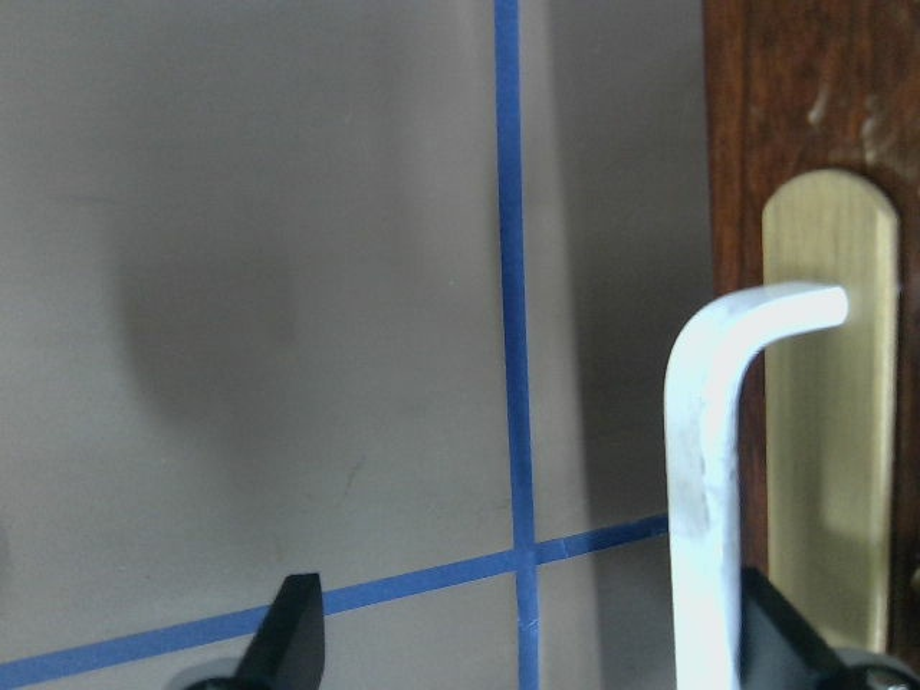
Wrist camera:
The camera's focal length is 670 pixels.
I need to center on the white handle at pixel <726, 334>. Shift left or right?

Right

